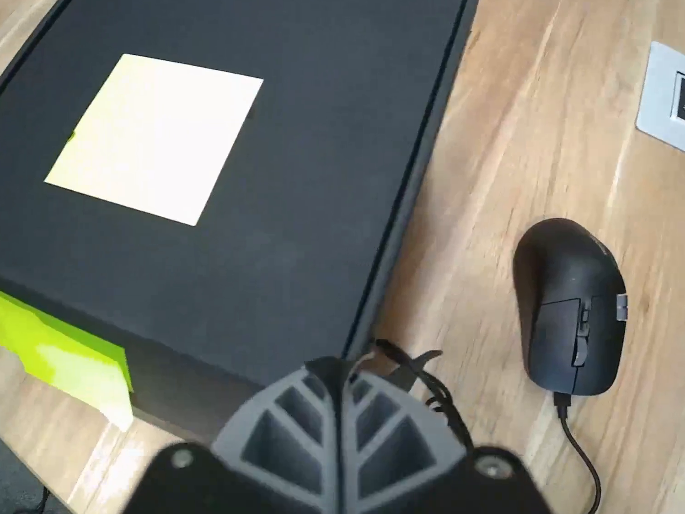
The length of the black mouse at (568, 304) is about 0.12 meters.
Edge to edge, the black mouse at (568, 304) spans 0.07 meters.
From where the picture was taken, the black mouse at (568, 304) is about 0.27 meters away.
